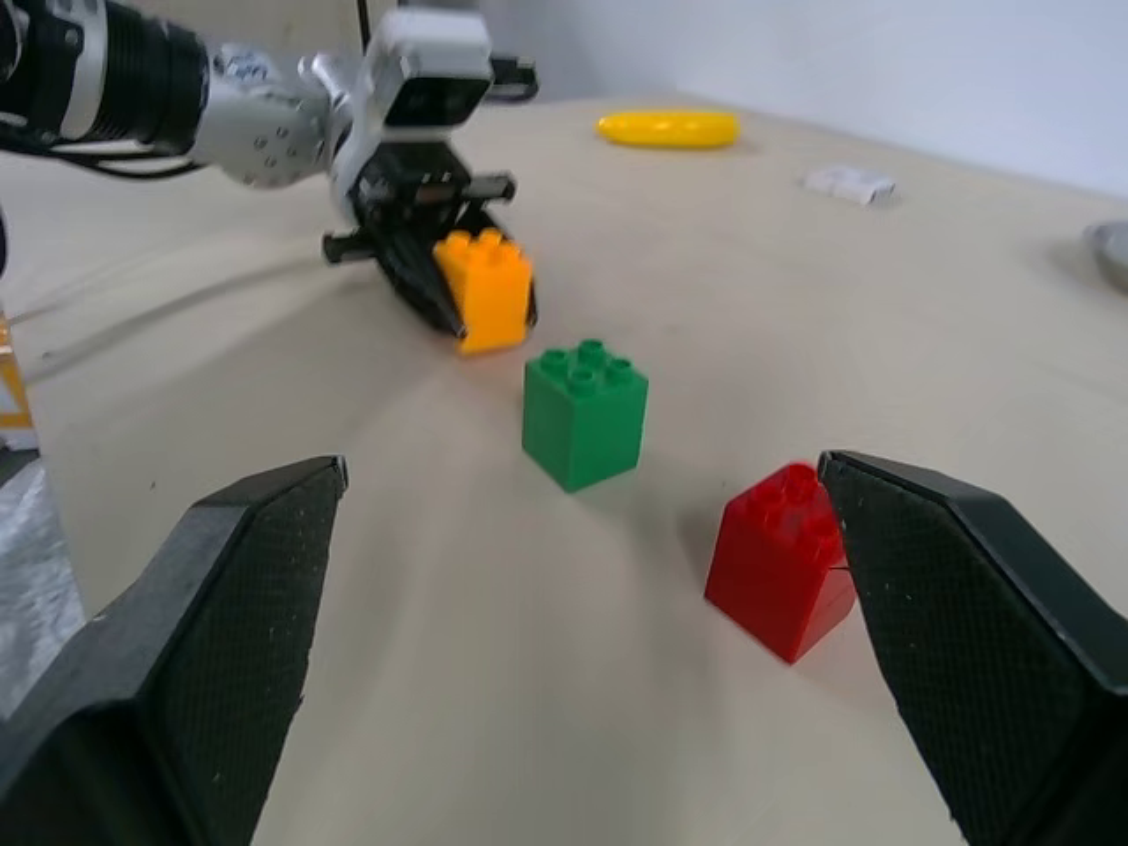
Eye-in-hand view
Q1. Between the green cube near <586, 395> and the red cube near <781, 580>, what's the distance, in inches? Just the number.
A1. 3.3

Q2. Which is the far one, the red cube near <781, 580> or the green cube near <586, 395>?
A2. green cube

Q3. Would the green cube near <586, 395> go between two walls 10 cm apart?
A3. yes

